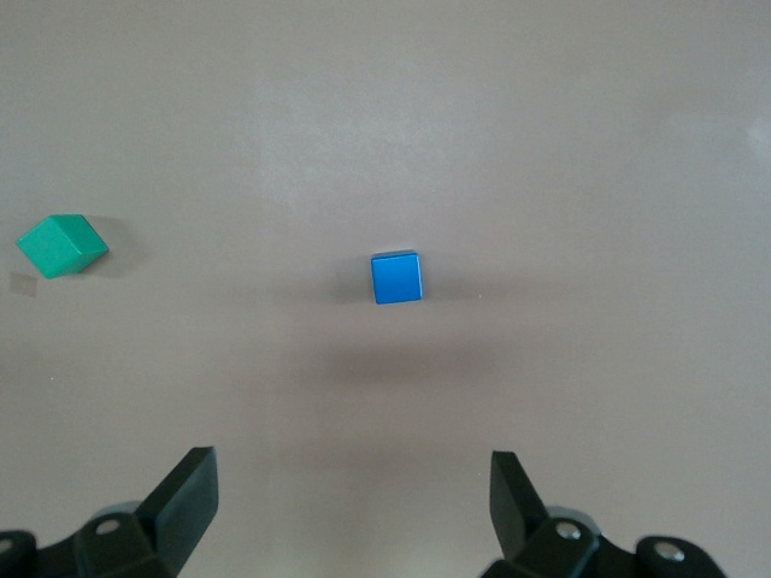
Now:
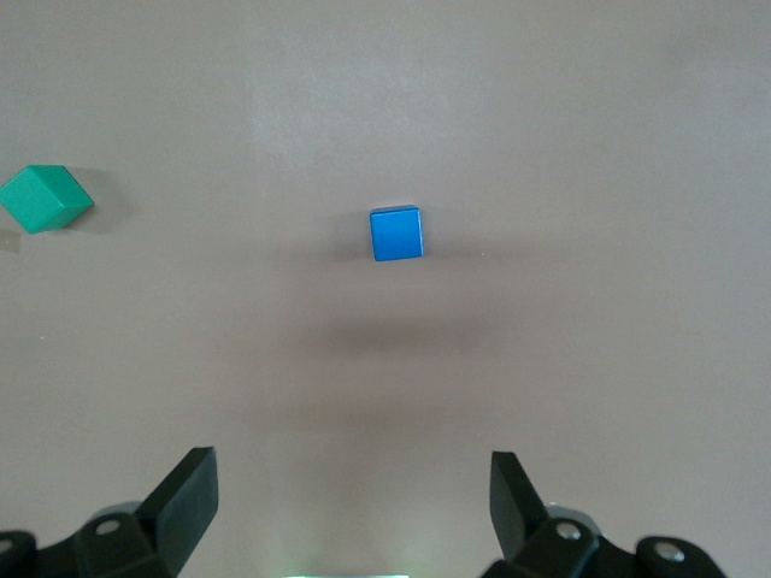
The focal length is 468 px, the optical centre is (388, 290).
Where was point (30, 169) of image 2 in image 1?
[51, 218]
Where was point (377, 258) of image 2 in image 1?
[378, 301]
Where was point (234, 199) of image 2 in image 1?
[242, 245]
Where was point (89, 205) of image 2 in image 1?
[104, 251]
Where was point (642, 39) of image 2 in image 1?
[624, 96]
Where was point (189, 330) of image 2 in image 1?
[196, 371]
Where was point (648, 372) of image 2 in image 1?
[646, 411]
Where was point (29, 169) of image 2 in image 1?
[50, 218]
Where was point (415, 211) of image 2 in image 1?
[414, 256]
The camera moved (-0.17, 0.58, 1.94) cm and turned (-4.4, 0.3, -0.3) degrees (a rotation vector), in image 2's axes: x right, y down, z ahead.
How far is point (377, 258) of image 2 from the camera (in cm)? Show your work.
Same point in image 1: (378, 301)
Lens distortion: small
Corrected for the turn = (378, 301) rotated by (4.4, -0.3, 0.3) degrees = (376, 265)
Parallax in y = 265 - 258 = 7 px, too small to triangulate
Estimated depth ≈ 47.4 cm
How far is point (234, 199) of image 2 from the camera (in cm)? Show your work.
Same point in image 1: (242, 245)
Lens distortion: small
Corrected for the turn = (242, 245) rotated by (4.4, -0.3, 0.3) degrees = (238, 207)
Parallax in y = 207 - 199 = 8 px, too small to triangulate
Estimated depth ≈ 50.2 cm
